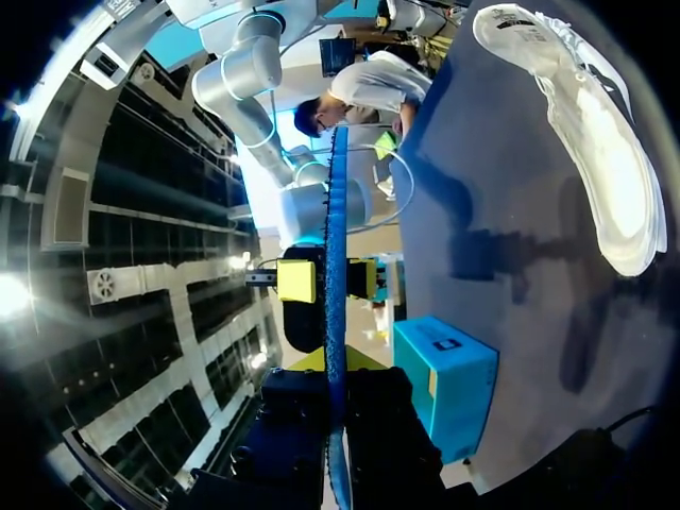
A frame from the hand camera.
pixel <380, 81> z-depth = 76.2 centimeters.
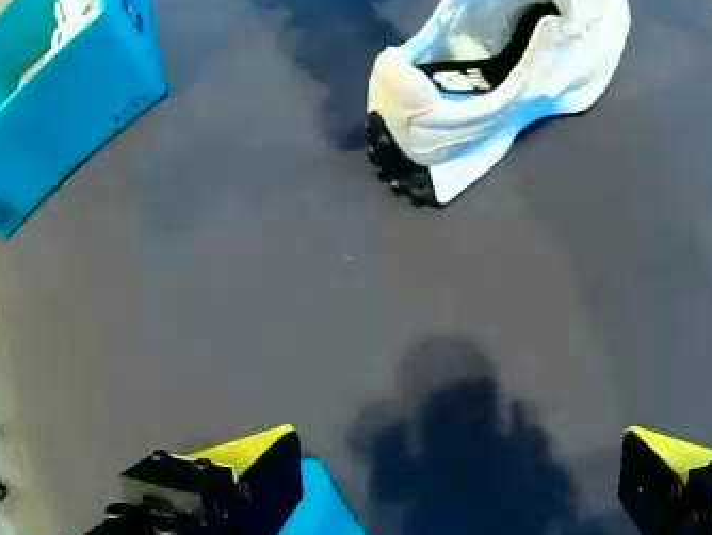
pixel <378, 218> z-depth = 35.2 centimeters.
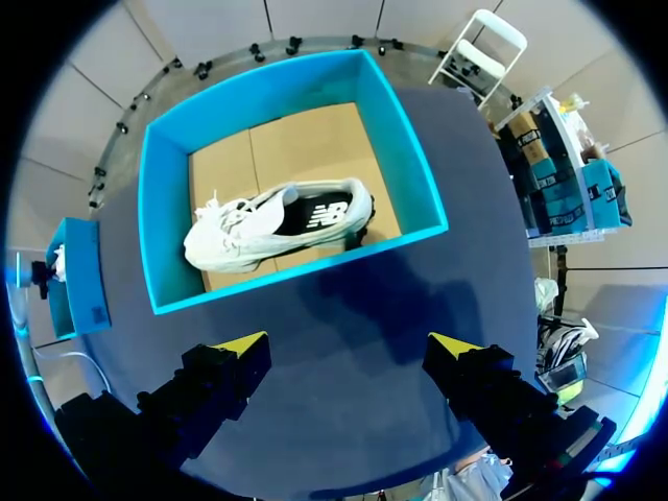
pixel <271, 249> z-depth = 25.6 centimeters.
